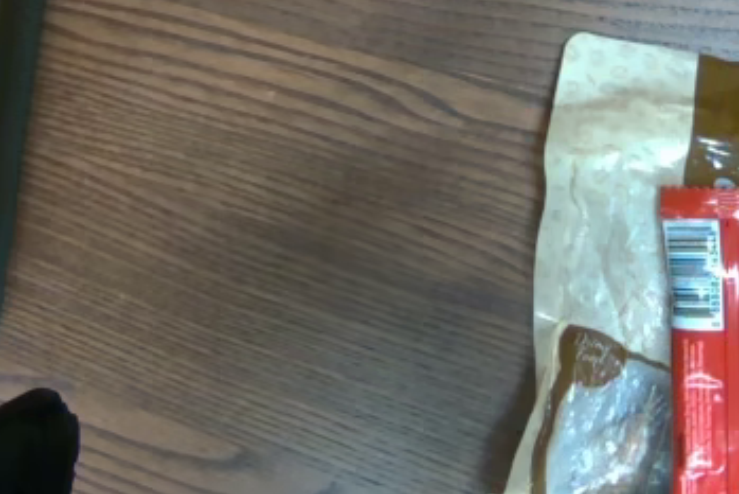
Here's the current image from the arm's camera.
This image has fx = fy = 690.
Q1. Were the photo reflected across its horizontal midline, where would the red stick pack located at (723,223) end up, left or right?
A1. right

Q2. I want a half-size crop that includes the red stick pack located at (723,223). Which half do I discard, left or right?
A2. left

